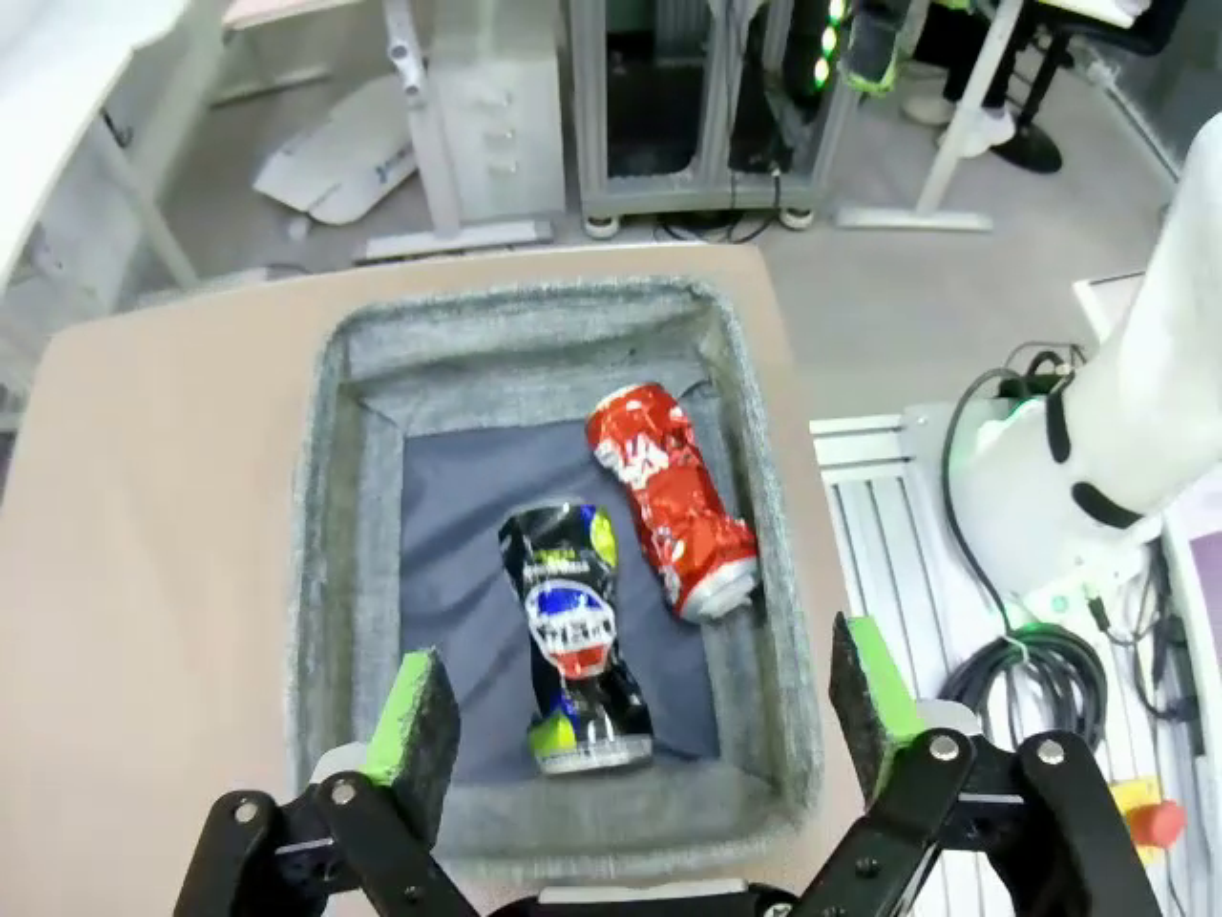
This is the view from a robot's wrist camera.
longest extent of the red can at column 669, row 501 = 12.9 cm.
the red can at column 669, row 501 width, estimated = 4.4 cm.
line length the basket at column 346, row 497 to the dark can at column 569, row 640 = 15.3 cm.
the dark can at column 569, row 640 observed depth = 30.4 cm.
